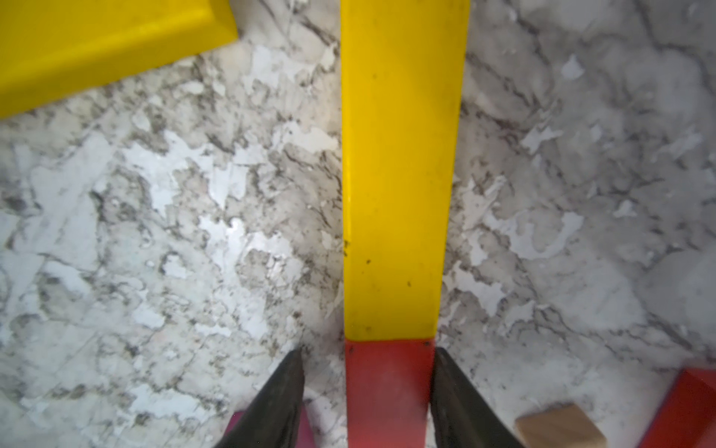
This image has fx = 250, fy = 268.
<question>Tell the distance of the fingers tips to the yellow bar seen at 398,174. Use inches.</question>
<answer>Around 2.7 inches, I'd say.</answer>
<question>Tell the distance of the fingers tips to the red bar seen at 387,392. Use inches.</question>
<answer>Around 0.6 inches, I'd say.</answer>
